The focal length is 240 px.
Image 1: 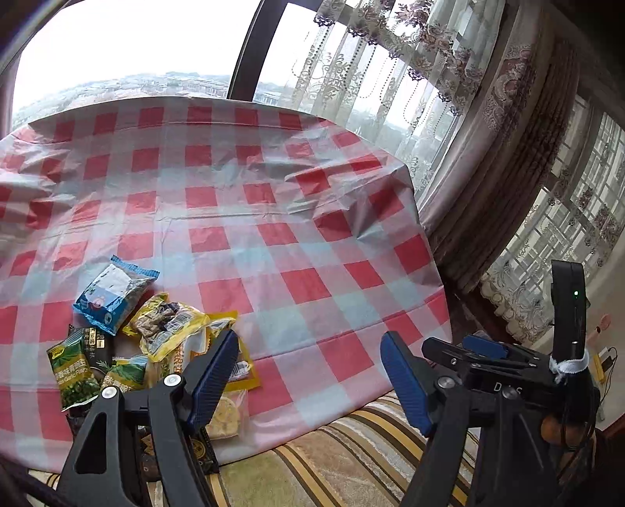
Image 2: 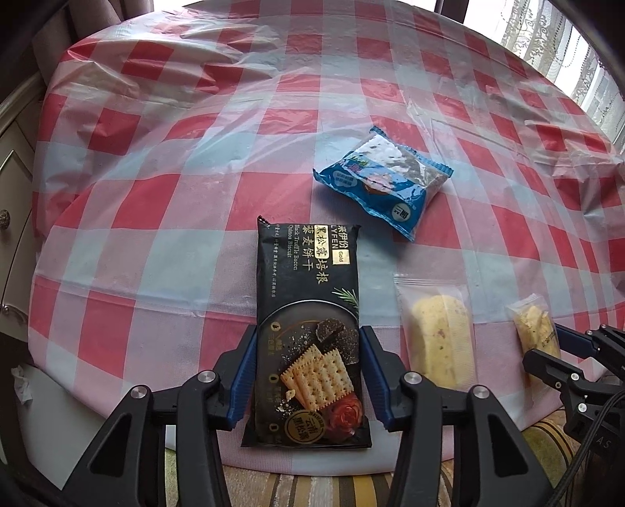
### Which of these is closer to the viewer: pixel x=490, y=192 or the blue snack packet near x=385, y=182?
the blue snack packet near x=385, y=182

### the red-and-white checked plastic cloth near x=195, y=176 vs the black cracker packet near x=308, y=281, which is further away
the red-and-white checked plastic cloth

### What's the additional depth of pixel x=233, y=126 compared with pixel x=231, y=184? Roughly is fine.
35 millimetres

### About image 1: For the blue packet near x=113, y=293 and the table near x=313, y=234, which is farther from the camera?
the table

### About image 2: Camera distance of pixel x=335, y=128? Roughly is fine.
203 millimetres

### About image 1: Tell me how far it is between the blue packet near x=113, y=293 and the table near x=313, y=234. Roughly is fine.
324 millimetres

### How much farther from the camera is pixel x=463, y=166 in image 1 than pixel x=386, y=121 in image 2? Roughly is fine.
649 millimetres

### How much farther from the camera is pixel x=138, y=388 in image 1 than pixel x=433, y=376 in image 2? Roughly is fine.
39 millimetres

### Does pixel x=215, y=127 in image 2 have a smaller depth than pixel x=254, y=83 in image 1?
yes

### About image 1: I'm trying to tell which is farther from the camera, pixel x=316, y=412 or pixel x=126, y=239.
pixel x=126, y=239

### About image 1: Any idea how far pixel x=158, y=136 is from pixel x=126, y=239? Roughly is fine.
256 millimetres

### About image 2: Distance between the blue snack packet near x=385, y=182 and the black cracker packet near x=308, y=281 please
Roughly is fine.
86 millimetres

